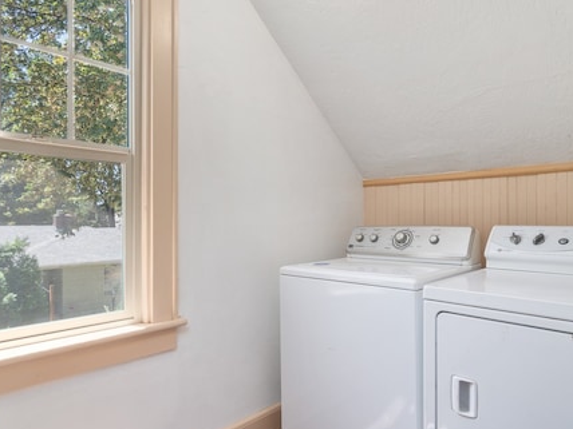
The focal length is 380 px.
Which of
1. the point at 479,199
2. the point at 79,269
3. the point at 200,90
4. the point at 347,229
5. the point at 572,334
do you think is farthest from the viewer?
the point at 347,229

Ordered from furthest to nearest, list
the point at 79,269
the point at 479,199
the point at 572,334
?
1. the point at 479,199
2. the point at 79,269
3. the point at 572,334

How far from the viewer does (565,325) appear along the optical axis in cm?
99

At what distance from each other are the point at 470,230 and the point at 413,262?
0.29m

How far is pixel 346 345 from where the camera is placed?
57.8 inches

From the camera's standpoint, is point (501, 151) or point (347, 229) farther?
point (347, 229)

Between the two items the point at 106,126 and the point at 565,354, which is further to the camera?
the point at 106,126

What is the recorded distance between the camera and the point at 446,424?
47.7 inches

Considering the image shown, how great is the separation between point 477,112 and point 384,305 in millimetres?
975

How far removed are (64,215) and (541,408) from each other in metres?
1.54

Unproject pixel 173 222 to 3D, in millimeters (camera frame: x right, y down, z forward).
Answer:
(-445, 29, 1508)

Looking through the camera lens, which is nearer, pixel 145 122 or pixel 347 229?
pixel 145 122

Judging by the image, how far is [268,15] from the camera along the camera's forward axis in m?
1.79

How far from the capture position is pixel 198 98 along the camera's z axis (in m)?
1.59

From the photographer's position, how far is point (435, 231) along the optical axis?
180 centimetres

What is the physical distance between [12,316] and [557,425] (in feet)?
5.21

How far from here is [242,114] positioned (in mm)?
1751

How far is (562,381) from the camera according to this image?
3.24 feet

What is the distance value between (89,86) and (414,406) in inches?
62.2

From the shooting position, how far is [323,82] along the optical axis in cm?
195

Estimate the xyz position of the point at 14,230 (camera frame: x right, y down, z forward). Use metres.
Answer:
(-0.86, 0.05, 1.21)

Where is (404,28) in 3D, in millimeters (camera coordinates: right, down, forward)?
(485, -763, 1530)

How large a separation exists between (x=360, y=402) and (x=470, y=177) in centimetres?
122
